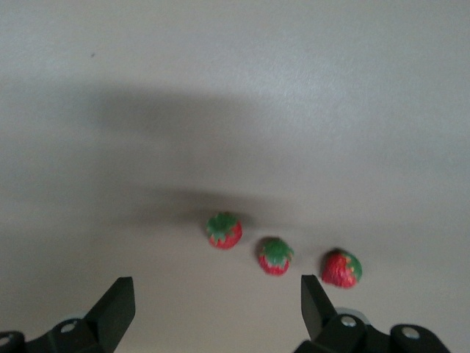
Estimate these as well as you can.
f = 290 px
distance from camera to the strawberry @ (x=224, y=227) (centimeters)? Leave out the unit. 24.6
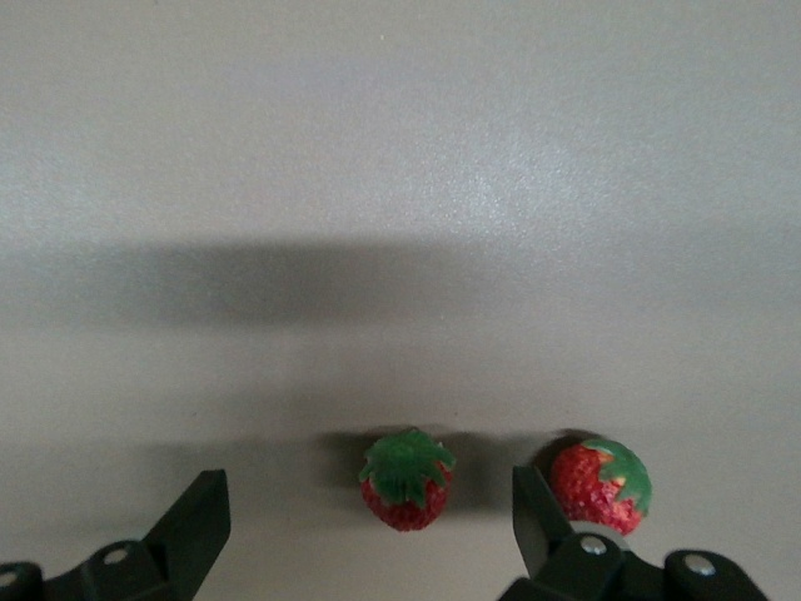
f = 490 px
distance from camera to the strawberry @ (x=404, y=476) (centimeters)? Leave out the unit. 15.4
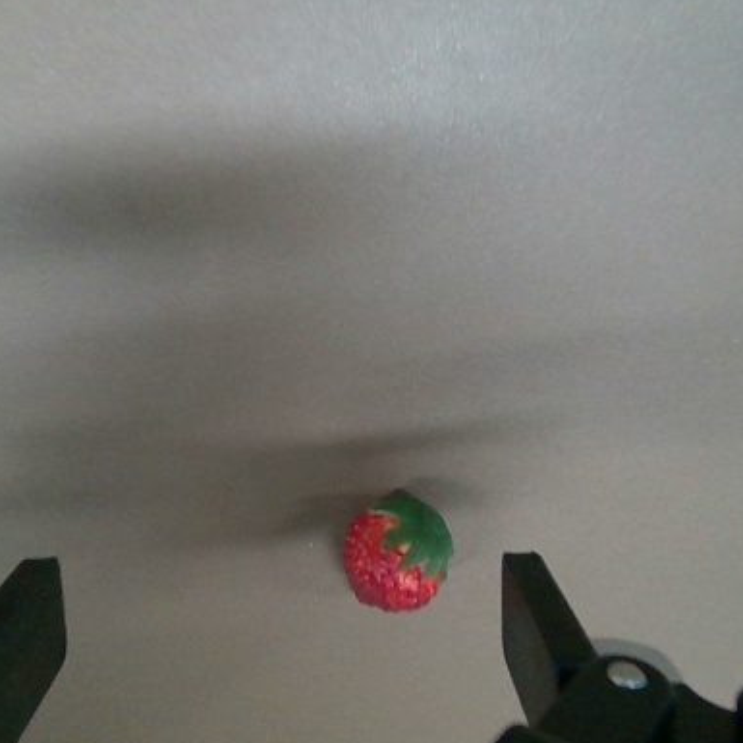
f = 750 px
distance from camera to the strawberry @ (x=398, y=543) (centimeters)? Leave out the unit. 20.7
